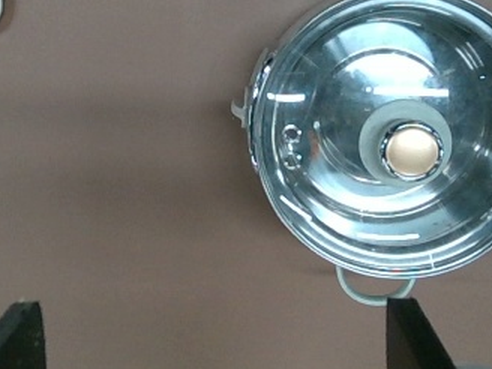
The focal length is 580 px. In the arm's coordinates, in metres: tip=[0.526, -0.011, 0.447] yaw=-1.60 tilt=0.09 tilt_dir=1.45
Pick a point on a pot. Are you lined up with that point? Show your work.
Pot: at (395, 114)
Where the gripper would land: (273, 126)
Gap right in the picture: about 0.094 m
Gap up in the picture: about 0.017 m
Picture right, in the arm's axes = (cos(yaw), sin(yaw)) = (cos(-1.60), sin(-1.60)) = (-0.029, -1.000)
Picture up, in the arm's axes = (-sin(yaw), cos(yaw)) = (1.000, -0.029)
Move = gap right * picture right + gap up * picture up = 0.094 * (-0.029, -1.000) + 0.017 * (1.000, -0.029) = (0.014, -0.094) m
Goal = tip + move = (0.526, -0.011) + (0.014, -0.094) = (0.540, -0.105) m
Distance to move = sqrt(0.014^2 + (-0.094)^2) = 0.095 m
Lined up (within 0.02 m)? 0.095 >= 0.02, so no
